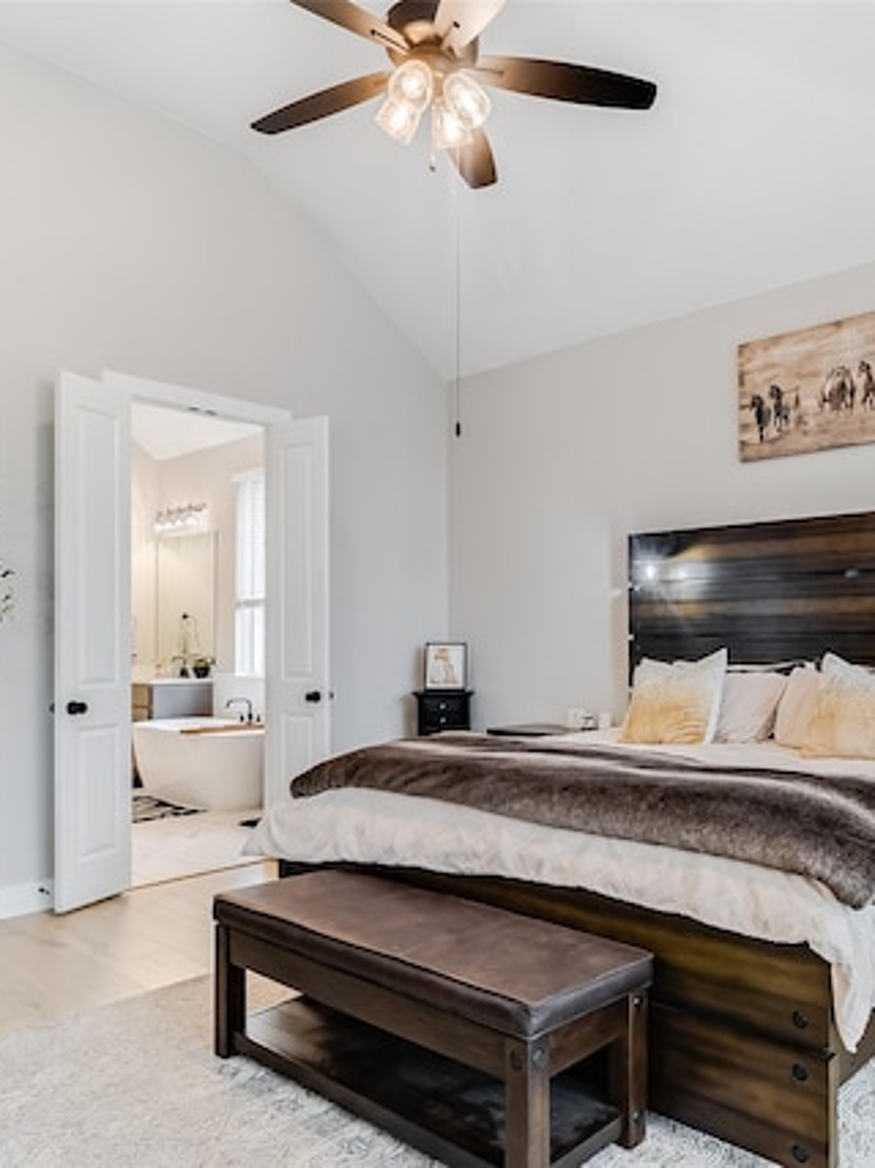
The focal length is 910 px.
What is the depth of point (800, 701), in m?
3.804
